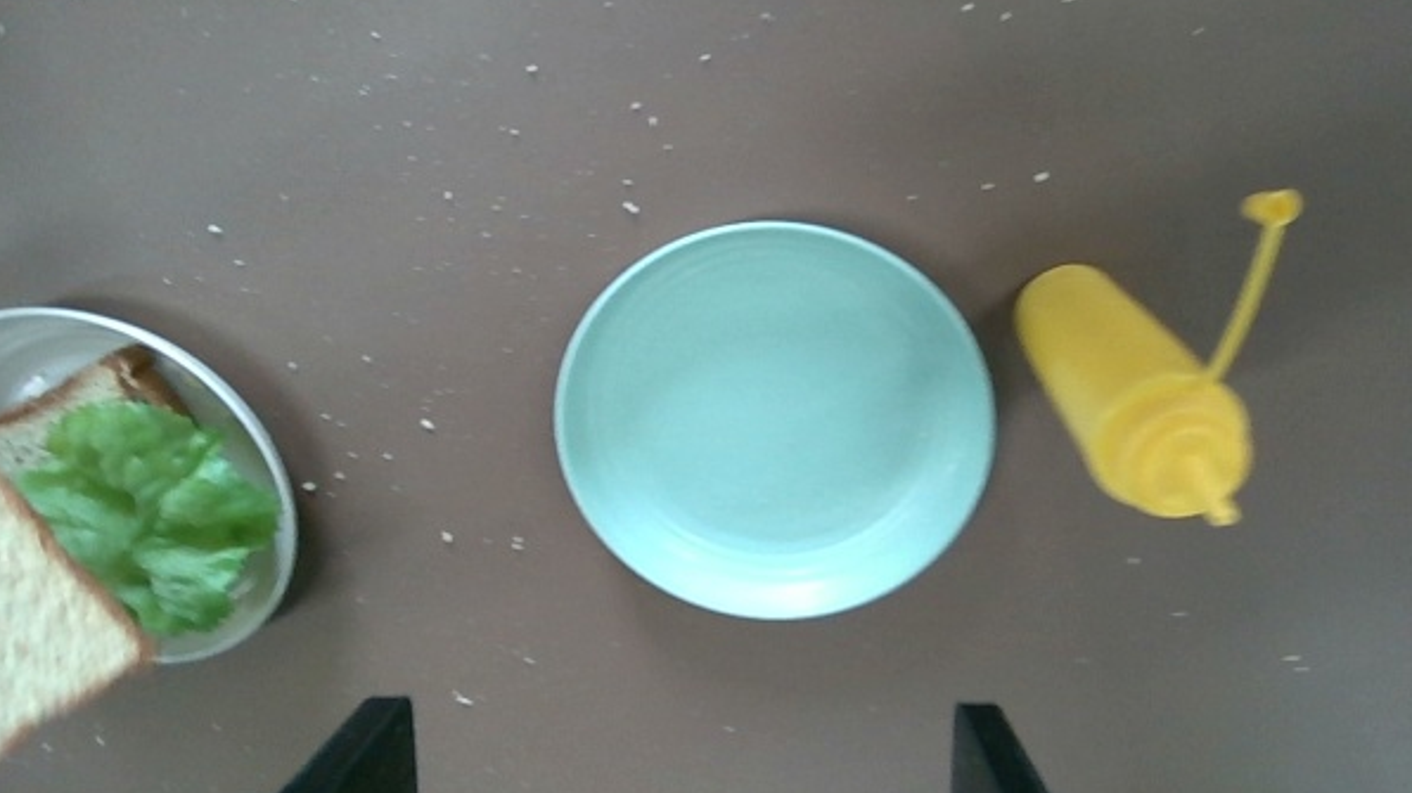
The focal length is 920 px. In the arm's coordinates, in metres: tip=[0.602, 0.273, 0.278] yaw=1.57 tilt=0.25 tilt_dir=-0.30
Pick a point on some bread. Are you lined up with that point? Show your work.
Bread: at (67, 640)
Going straight down, the gripper lands at: (769, 313)
Error right in the image ~ -0.250 m
Error up in the image ~ -0.085 m
Image right, in the arm's axes = (cos(yaw), sin(yaw)) = (cos(1.57), sin(1.57)) = (0.001, 1.000)
Image up, in the arm's axes = (-sin(yaw), cos(yaw)) = (-1.000, 0.001)
Move = error right * image right + error up * image up = -0.250 * (0.001, 1.000) + (-0.085) * (-1.000, 0.001) = (0.085, -0.250) m
Target = tip + move = (0.602, 0.273) + (0.085, -0.250) = (0.687, 0.023) m
Length of the move = sqrt(0.085**2 + (-0.250)**2) = 0.264 m
Lined up (within 0.02 m)? 0.264 >= 0.02, so no
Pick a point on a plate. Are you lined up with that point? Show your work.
Plate: at (778, 408)
Going straight down, the gripper lands at: (769, 313)
Error right in the image ~ 0.004 m
Error up in the image ~ -0.047 m
Image right, in the arm's axes = (cos(yaw), sin(yaw)) = (cos(1.57), sin(1.57)) = (0.001, 1.000)
Image up, in the arm's axes = (-sin(yaw), cos(yaw)) = (-1.000, 0.001)
Move = error right * image right + error up * image up = 0.004 * (0.001, 1.000) + (-0.047) * (-1.000, 0.001) = (0.047, 0.004) m
Target = tip + move = (0.602, 0.273) + (0.047, 0.004) = (0.649, 0.277) m
Length of the move = sqrt(0.047**2 + 0.004**2) = 0.047 m
Lined up (within 0.02 m)? 0.047 >= 0.02, so no
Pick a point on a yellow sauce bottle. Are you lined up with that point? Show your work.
Yellow sauce bottle: at (1152, 415)
Going straight down, the gripper lands at: (769, 313)
Error right in the image ~ 0.122 m
Error up in the image ~ 0.008 m (measured parallel to the ground, though from here the point appears below the landing spot)
Image right, in the arm's axes = (cos(yaw), sin(yaw)) = (cos(1.57), sin(1.57)) = (0.001, 1.000)
Image up, in the arm's axes = (-sin(yaw), cos(yaw)) = (-1.000, 0.001)
Move = error right * image right + error up * image up = 0.122 * (0.001, 1.000) + 0.008 * (-1.000, 0.001) = (-0.008, 0.122) m
Target = tip + move = (0.602, 0.273) + (-0.008, 0.122) = (0.594, 0.395) m
Length of the move = sqrt((-0.008)**2 + 0.122**2) = 0.122 m
Lined up (within 0.02 m)? 0.122 >= 0.02, so no
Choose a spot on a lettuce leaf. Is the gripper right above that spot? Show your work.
Lettuce leaf: at (140, 493)
Going straight down, the gripper lands at: (769, 313)
Error right in the image ~ -0.298 m
Error up in the image ~ -0.080 m
Image right, in the arm's axes = (cos(yaw), sin(yaw)) = (cos(1.57), sin(1.57)) = (0.001, 1.000)
Image up, in the arm's axes = (-sin(yaw), cos(yaw)) = (-1.000, 0.001)
Move = error right * image right + error up * image up = -0.298 * (0.001, 1.000) + (-0.080) * (-1.000, 0.001) = (0.080, -0.298) m
Target = tip + move = (0.602, 0.273) + (0.080, -0.298) = (0.682, -0.025) m
Length of the move = sqrt(0.080**2 + (-0.298)**2) = 0.309 m
Lined up (within 0.02 m)? 0.309 >= 0.02, so no
